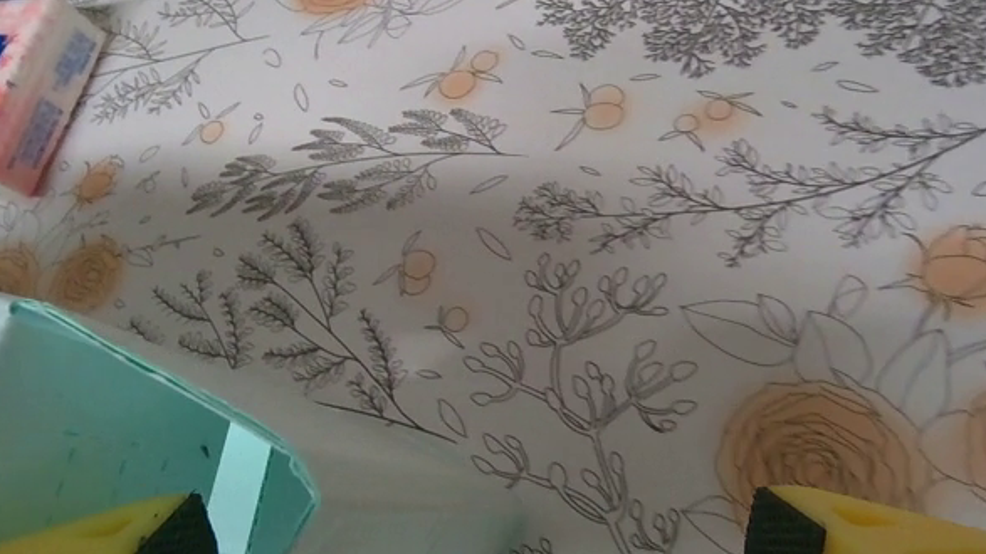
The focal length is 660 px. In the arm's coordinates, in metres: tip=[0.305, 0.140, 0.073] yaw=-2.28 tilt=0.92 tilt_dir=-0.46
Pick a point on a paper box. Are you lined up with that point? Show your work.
Paper box: pixel (41, 405)
Spot straight below the gripper: (563, 541)
Gap right in the image ≈ -0.048 m
Gap up in the image ≈ 0.013 m
Image right, in the arm's axes = (cos(yaw), sin(yaw)) = (cos(-2.28), sin(-2.28)) = (-0.651, -0.759)
Image up, in the arm's axes = (-sin(yaw), cos(yaw)) = (0.759, -0.651)
Move = gap right × image right + gap up × image up = -0.048 × (-0.651, -0.759) + 0.013 × (0.759, -0.651) = (0.041, 0.028) m
Goal = tip + move = (0.305, 0.140) + (0.041, 0.028) = (0.346, 0.168) m
Distance to move = √(0.041² + 0.028²) = 0.050 m
Lined up (within 0.02 m)? 0.050 ≥ 0.02, so no
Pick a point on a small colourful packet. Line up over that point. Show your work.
Small colourful packet: pixel (15, 62)
Spot straight below the gripper: (563, 541)
Gap right in the image ≈ -0.176 m
Gap up in the image ≈ 0.161 m
Image right, in the arm's axes = (cos(yaw), sin(yaw)) = (cos(-2.28), sin(-2.28)) = (-0.651, -0.759)
Image up, in the arm's axes = (-sin(yaw), cos(yaw)) = (0.759, -0.651)
Move = gap right × image right + gap up × image up = -0.176 × (-0.651, -0.759) + 0.161 × (0.759, -0.651) = (0.237, 0.029) m
Goal = tip + move = (0.305, 0.140) + (0.237, 0.029) = (0.542, 0.169) m
Distance to move = √(0.237² + 0.029²) = 0.239 m
Lined up before the move (within 0.02 m)? 0.239 ≥ 0.02, so no
